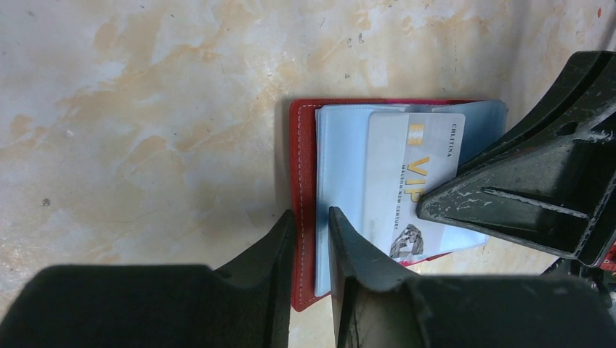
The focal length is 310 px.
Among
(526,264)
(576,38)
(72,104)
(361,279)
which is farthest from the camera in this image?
(526,264)

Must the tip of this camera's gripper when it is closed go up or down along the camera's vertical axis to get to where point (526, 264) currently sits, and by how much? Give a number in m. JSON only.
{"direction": "down", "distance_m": 0.066}

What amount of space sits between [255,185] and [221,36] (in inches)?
2.45

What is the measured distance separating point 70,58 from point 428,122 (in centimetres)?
15.6

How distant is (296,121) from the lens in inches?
5.36

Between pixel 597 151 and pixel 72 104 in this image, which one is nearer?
pixel 72 104

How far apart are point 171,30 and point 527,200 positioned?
181 millimetres

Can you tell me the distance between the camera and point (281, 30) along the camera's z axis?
0.13 m

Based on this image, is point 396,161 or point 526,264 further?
point 526,264

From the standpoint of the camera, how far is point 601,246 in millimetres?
148

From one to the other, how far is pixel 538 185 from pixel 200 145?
0.550 ft

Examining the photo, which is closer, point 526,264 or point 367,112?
point 367,112

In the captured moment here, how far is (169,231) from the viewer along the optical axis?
0.13 metres

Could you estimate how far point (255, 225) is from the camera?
0.14m

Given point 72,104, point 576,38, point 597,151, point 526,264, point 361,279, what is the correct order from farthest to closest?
point 526,264 → point 576,38 → point 597,151 → point 72,104 → point 361,279

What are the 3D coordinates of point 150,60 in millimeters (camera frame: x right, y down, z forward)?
(-58, -40, 111)

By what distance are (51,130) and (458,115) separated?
0.18 metres

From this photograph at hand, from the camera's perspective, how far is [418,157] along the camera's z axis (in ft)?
0.56

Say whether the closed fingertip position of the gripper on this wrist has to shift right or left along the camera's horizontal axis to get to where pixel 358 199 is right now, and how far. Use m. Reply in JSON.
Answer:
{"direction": "right", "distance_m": 0.023}

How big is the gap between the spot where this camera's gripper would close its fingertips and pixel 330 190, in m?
0.01

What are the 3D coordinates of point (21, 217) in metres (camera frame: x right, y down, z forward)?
(-0.097, 0.015, 0.103)

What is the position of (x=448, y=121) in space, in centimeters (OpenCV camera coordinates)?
(7.5, -2.9, 17.3)

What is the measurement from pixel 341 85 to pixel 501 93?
0.13 m

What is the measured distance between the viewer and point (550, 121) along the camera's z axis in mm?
162

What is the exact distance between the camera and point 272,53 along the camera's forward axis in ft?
0.43

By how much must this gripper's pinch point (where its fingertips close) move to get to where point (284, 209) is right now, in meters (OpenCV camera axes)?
(-0.014, -0.002, 0.002)

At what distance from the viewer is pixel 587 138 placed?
143mm
